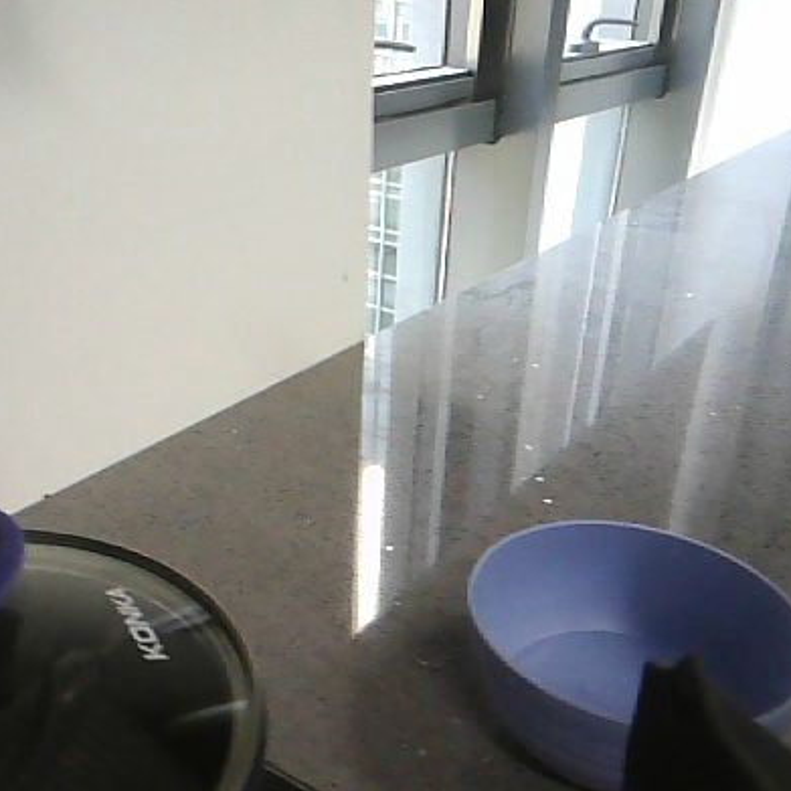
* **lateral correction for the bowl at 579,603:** Right
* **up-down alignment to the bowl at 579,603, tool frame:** Down: 180 millimeters
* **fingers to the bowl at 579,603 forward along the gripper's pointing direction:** 343 millimeters
